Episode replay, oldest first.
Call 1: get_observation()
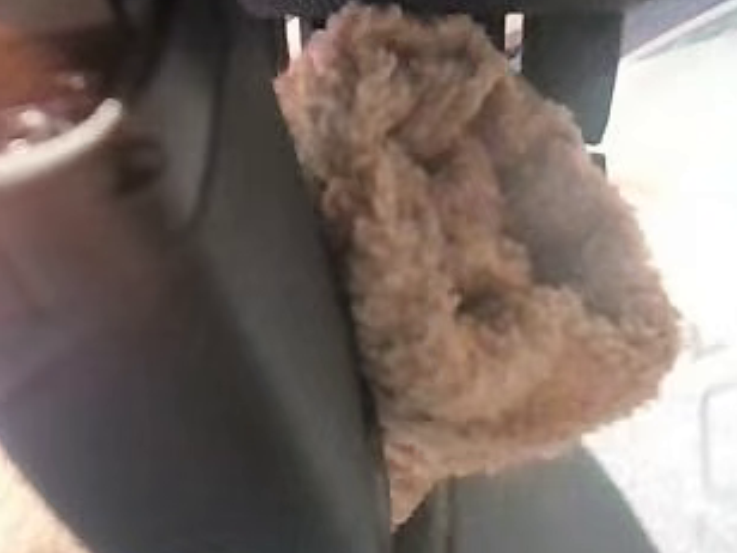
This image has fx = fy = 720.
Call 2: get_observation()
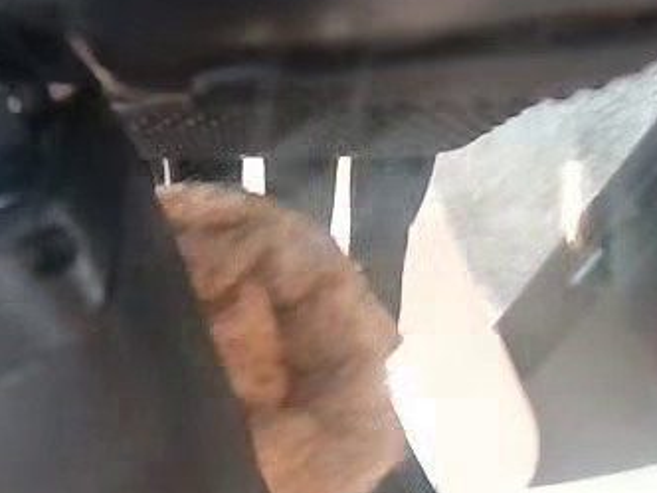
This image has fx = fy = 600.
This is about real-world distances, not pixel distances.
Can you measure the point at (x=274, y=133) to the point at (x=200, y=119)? Around 10 mm
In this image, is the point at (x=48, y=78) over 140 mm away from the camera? No
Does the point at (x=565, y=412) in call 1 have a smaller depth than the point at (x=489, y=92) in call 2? No
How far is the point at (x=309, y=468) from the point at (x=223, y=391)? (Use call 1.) Around 16 mm
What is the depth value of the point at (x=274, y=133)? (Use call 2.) Around 78 mm
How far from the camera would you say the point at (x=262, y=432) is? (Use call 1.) Around 73 mm
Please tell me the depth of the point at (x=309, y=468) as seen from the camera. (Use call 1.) Around 79 mm
